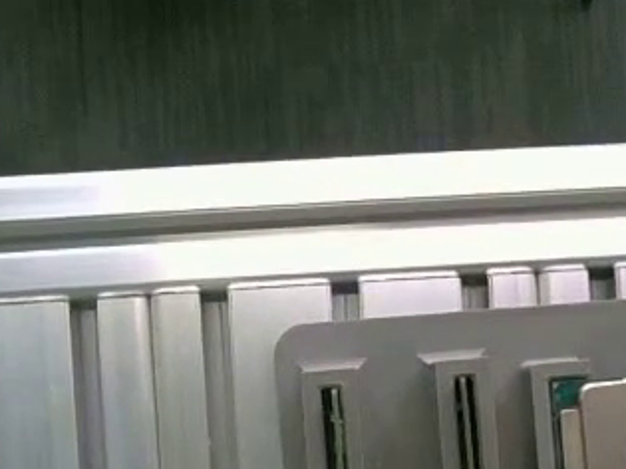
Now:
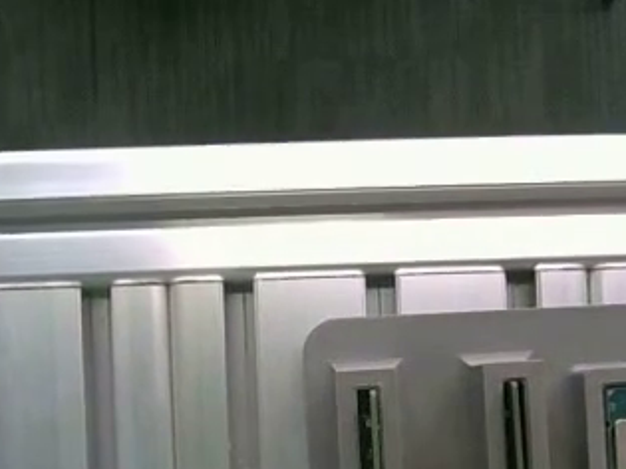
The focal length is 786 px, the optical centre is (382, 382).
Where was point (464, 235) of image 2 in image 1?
[421, 243]
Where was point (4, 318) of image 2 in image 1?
[0, 331]
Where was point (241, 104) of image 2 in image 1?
[228, 111]
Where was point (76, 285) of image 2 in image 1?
[64, 298]
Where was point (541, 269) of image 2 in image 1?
[492, 273]
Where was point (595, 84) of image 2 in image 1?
[576, 83]
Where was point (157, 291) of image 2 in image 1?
[139, 302]
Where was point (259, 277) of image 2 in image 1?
[233, 287]
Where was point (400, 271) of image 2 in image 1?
[363, 278]
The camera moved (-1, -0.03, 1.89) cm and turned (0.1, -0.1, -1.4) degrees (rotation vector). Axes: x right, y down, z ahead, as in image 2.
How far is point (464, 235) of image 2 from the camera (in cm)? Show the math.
Match in image 1: (421, 243)
Lens distortion: small
Without the rotation = (421, 243) rotated by (-0.1, 0.1, 1.4) degrees = (426, 245)
Shift in x = 426 − 464 = -38 px
Pixels from centre = 426 − 382 = 44 px
Depth = (focal length × move right − pixels from centre × move ahead) / shift = (786 × (-1) − 44 × 1.89) / (-38) = (-786 − 83.16) / (-38) = -869.16 / (-38) = 22.9 cm
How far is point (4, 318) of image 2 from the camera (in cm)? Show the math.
Match in image 1: (0, 331)
Lens distortion: small
Without the rotation = (0, 331) rotated by (-0.1, 0.1, 1.4) degrees = (3, 323)
Shift in y = 323 − 318 = 5 px, too small to triangulate
Depth ≈ 21.8 cm
